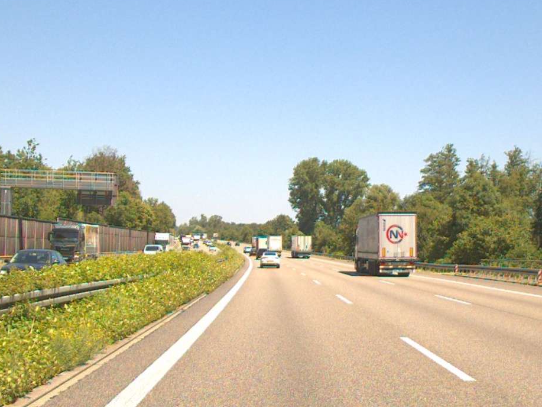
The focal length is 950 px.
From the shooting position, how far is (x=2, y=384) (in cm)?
970

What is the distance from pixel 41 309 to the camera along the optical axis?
15.8m

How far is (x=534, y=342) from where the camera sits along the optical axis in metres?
16.3

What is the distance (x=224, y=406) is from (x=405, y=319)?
12805 mm

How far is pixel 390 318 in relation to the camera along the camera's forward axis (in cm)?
2208

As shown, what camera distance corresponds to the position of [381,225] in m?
60.7

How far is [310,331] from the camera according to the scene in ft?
61.2

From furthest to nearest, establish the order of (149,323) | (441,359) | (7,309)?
(149,323), (7,309), (441,359)

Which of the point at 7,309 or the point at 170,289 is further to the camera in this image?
the point at 170,289

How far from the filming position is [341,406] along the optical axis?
955 cm

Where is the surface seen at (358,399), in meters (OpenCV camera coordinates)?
(0.92, 1.96, 9.95)

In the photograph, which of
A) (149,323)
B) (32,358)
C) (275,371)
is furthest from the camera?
(149,323)

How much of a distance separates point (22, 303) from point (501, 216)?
67769mm

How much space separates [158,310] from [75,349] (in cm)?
904

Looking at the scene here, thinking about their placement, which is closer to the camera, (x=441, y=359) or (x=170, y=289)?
(x=441, y=359)

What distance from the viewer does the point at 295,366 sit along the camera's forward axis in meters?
12.8

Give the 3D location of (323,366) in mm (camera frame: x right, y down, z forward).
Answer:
(714, 2095, 12799)

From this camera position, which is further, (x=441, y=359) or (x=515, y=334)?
(x=515, y=334)

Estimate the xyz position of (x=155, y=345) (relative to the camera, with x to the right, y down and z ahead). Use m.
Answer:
(-1.89, 2.21, 15.61)

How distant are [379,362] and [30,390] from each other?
504cm

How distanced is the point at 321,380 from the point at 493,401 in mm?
2311

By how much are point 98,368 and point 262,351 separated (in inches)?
113

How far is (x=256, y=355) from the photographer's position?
14.2 m
